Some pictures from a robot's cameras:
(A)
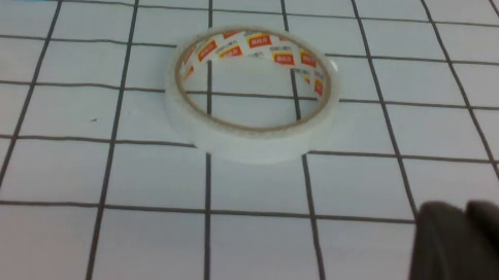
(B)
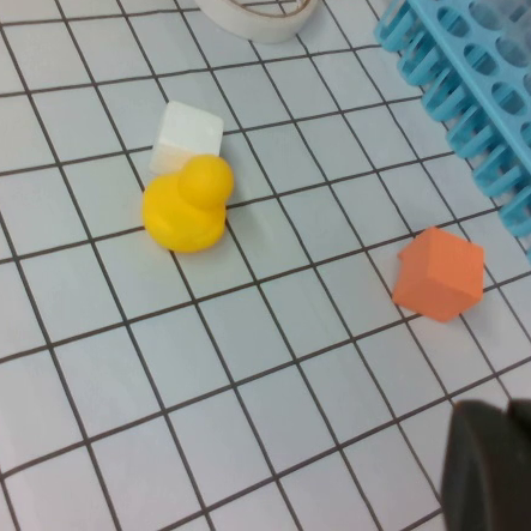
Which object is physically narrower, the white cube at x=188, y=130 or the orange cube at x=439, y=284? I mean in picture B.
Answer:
white cube
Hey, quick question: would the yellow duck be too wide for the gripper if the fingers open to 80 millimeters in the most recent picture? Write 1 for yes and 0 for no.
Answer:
0
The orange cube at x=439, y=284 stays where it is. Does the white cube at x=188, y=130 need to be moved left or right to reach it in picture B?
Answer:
right
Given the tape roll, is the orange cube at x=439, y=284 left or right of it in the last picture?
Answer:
right
